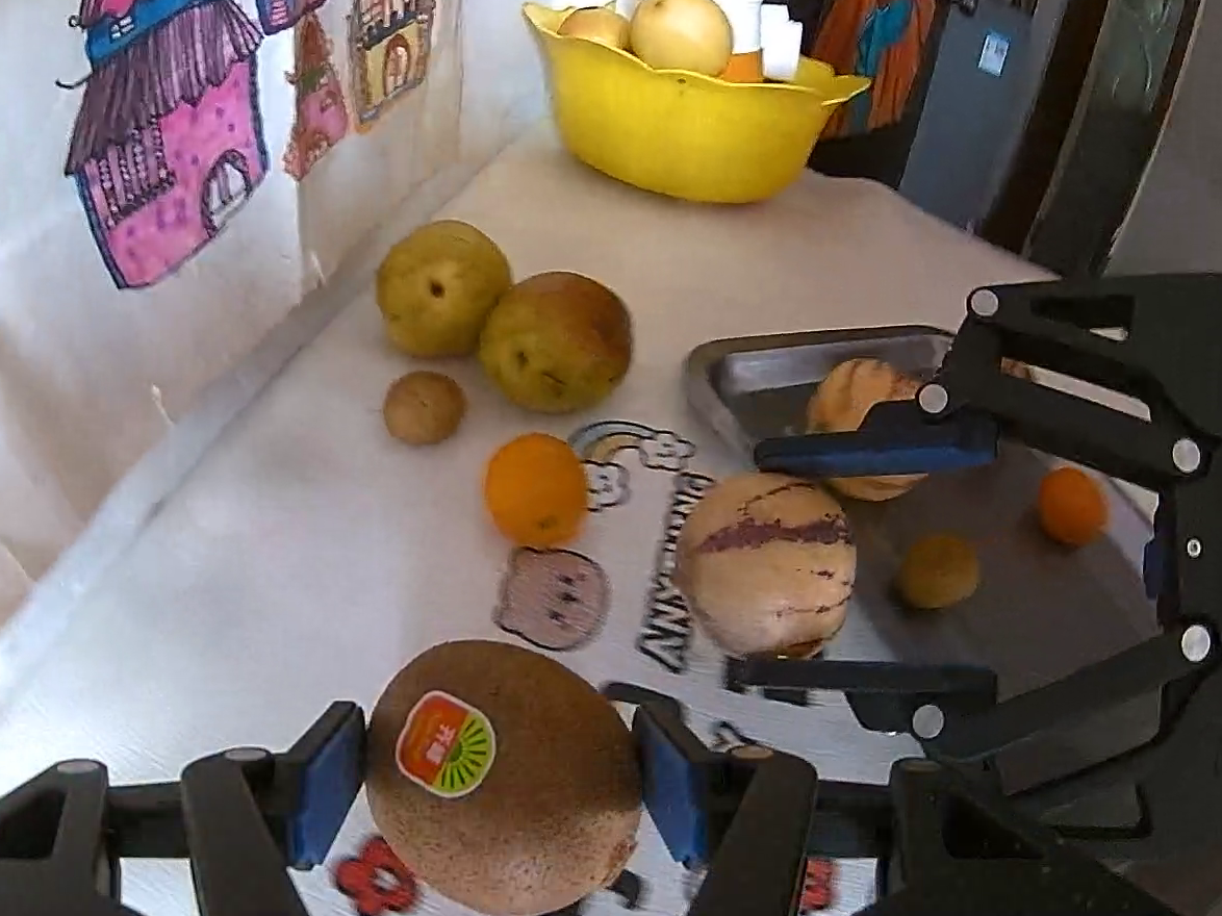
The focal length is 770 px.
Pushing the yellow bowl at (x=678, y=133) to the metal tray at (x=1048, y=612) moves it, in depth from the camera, closer
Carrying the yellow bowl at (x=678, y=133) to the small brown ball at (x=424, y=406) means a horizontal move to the left in the frame.
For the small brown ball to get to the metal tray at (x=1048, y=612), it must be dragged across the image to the right.
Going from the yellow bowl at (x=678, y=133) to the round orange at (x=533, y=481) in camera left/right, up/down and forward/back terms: 9.1 cm to the left, 21.0 cm down and 15.9 cm back.
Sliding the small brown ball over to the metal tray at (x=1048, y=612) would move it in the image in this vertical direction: down.
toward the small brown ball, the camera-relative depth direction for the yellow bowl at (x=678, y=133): closer
